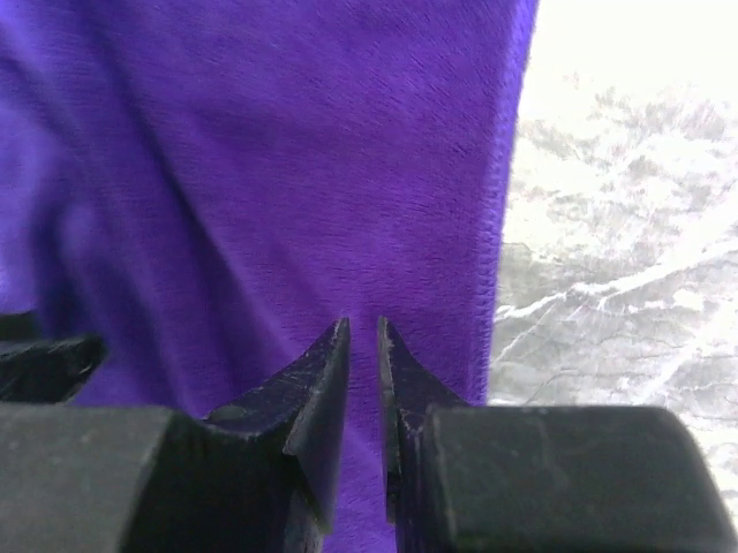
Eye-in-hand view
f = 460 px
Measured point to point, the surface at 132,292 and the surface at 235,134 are 77 mm apart.
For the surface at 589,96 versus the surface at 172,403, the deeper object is the surface at 172,403.
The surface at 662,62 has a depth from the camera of 123 mm.
